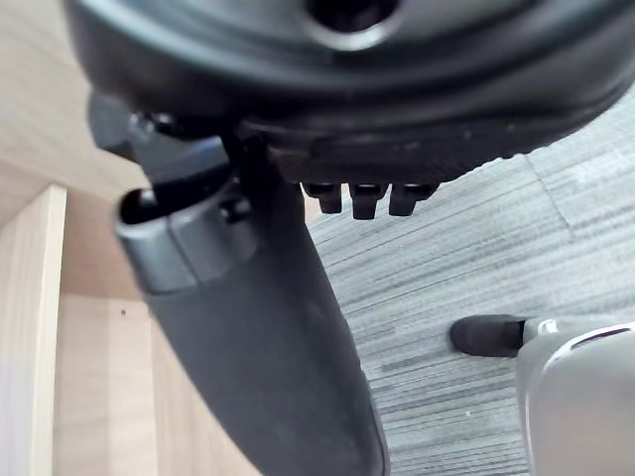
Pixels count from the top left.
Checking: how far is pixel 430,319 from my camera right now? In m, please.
Roughly 0.568m.
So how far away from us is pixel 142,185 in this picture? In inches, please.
Roughly 16.4in.
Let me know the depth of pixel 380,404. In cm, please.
Roughly 57.2cm.
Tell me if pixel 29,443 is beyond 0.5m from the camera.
Nope.
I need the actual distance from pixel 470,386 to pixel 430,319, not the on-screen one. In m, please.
Roughly 0.125m.
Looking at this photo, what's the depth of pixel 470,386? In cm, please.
Roughly 51.6cm.
